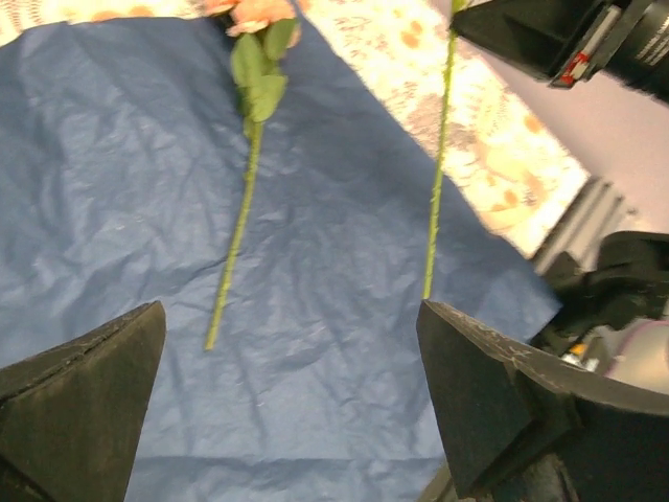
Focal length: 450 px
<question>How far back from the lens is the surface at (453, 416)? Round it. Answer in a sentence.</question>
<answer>It's about 12 cm away.</answer>
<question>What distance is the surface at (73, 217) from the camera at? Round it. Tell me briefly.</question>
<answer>About 36 cm.</answer>
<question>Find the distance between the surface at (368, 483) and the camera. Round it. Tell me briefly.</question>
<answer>Close to 39 cm.</answer>
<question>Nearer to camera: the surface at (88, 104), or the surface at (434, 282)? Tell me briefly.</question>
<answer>The surface at (88, 104).</answer>
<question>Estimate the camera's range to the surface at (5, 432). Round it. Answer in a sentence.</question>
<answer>I'd say 6 cm.</answer>
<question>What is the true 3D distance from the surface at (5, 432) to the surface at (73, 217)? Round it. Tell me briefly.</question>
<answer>34 cm</answer>
